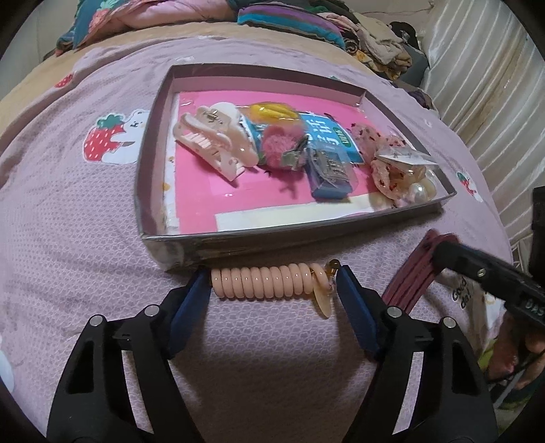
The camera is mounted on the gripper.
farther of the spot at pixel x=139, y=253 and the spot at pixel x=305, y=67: The spot at pixel x=305, y=67.
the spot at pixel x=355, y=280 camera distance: 10 centimetres.
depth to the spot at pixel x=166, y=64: 25 centimetres.
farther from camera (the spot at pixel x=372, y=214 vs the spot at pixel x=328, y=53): The spot at pixel x=328, y=53.
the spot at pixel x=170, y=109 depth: 18 centimetres.
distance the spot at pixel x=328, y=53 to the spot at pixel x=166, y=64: 66 centimetres.
